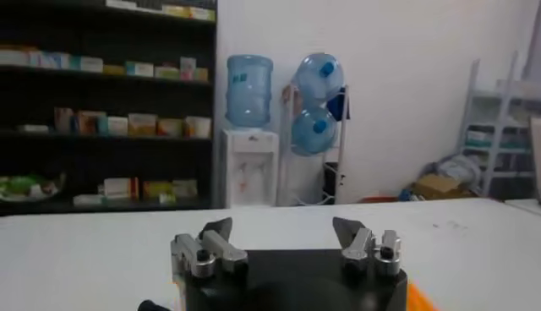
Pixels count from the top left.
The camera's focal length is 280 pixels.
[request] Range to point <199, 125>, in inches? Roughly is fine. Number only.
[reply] 62
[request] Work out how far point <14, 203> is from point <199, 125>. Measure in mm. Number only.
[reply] 988
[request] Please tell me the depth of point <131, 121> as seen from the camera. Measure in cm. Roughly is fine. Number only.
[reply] 158
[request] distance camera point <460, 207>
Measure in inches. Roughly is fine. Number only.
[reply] 28
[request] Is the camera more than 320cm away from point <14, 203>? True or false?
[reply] false
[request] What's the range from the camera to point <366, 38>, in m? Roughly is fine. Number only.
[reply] 2.01
